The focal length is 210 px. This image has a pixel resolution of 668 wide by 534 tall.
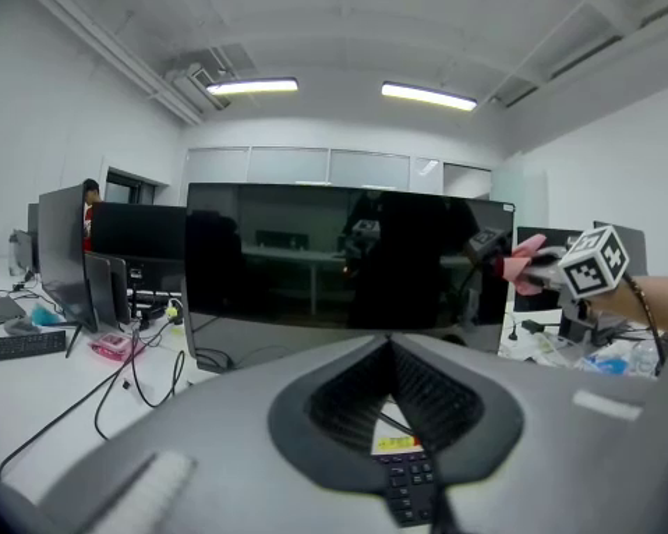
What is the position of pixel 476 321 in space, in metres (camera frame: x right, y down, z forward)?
(0.260, 0.112, 0.336)

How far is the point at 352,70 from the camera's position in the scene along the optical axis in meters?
2.331

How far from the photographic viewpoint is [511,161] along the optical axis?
192.4 centimetres

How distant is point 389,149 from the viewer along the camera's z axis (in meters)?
2.607

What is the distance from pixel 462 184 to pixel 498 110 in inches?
66.28

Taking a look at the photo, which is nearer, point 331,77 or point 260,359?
point 260,359

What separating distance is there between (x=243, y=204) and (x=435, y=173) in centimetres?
303.9

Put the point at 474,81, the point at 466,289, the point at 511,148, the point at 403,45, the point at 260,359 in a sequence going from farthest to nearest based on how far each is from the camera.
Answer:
the point at 511,148 → the point at 474,81 → the point at 403,45 → the point at 260,359 → the point at 466,289

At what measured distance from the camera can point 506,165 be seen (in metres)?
2.033

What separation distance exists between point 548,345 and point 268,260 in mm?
894

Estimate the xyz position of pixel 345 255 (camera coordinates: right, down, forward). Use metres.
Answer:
(0.017, -0.018, 0.339)

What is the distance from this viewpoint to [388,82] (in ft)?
5.630

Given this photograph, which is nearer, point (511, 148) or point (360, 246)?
point (360, 246)

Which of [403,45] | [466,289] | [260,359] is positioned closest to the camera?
[466,289]

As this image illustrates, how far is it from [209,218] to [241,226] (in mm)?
66

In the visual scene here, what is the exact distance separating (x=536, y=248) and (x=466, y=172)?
314.1cm

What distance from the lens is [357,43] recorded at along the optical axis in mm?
1800

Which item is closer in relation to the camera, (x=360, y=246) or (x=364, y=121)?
(x=360, y=246)

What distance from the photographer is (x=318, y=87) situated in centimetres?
253.5

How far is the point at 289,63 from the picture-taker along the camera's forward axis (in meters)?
2.301

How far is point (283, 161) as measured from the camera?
2.765 metres

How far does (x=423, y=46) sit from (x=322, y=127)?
171.7cm

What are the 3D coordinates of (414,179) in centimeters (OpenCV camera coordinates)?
(112.2, -124.6, 264.3)
